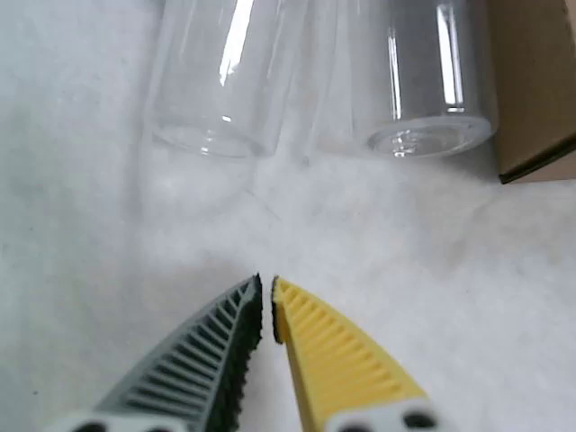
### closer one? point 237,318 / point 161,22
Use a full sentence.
Looking at point 237,318 and point 161,22, what sits nearer the lens is point 237,318.

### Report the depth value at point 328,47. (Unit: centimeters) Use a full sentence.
Point 328,47 lies at roughly 17.3 centimeters from the camera.

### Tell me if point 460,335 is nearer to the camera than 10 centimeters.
no

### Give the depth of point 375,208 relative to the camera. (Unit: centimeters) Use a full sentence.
Point 375,208 is at a depth of 16.5 centimeters.

